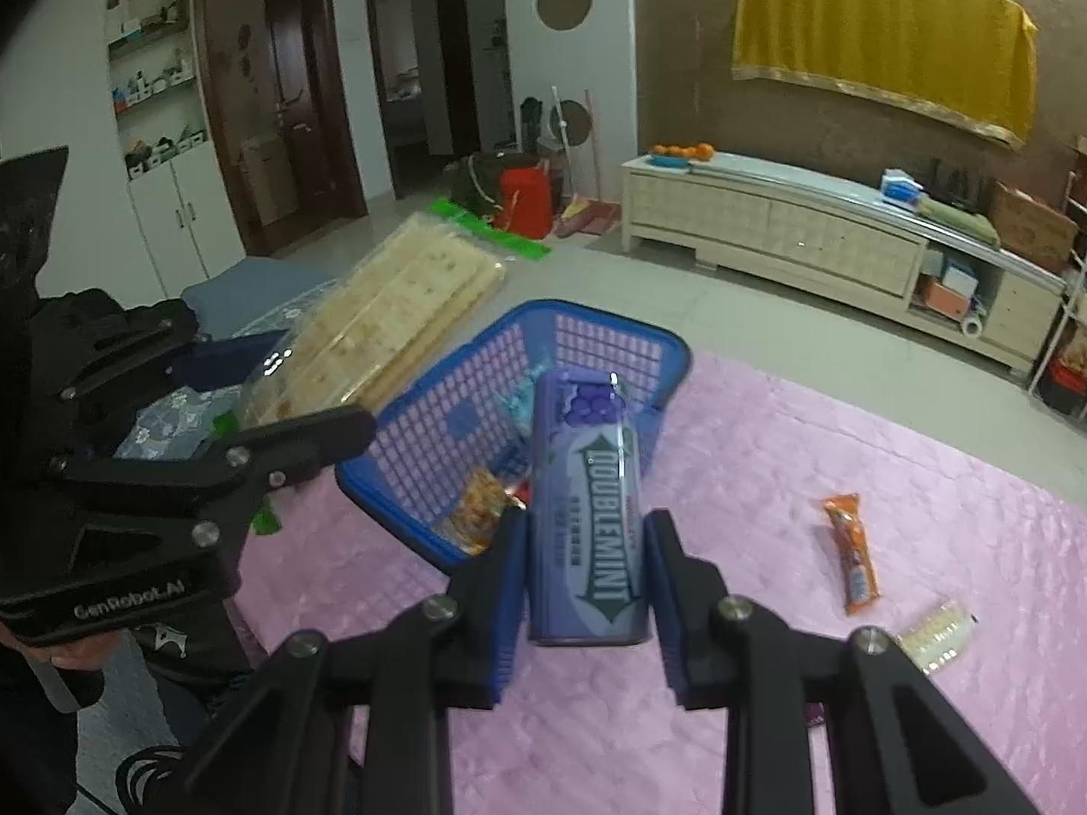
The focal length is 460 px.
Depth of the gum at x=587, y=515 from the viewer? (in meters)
Roughly 0.112 m
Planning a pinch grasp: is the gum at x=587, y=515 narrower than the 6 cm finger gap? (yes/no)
Yes
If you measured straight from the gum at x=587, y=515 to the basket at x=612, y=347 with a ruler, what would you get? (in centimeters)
Roughly 32.7 cm
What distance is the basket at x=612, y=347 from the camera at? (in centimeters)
Roughly 42.8 cm
